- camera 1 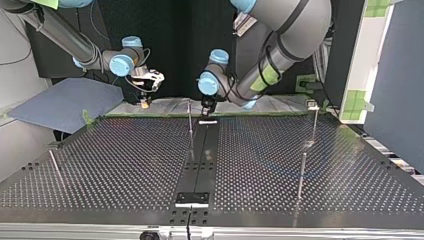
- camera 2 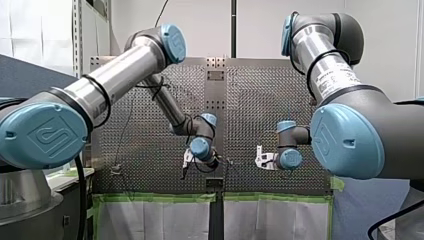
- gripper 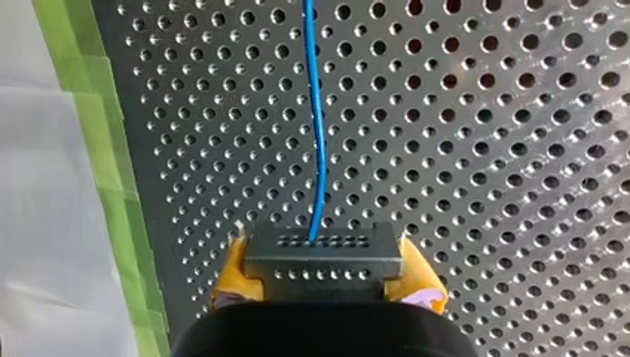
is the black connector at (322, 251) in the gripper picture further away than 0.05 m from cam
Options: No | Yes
Yes
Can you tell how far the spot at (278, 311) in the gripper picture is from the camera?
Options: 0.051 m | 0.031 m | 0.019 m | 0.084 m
0.084 m
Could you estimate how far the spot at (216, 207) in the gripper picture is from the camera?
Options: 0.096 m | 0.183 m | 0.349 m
0.349 m
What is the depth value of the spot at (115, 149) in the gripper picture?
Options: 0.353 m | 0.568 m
0.353 m
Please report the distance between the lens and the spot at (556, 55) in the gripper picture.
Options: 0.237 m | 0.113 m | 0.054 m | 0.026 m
0.237 m
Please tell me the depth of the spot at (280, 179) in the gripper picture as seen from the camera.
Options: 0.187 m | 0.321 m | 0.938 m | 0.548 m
0.321 m
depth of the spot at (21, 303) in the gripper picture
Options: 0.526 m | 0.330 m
0.526 m
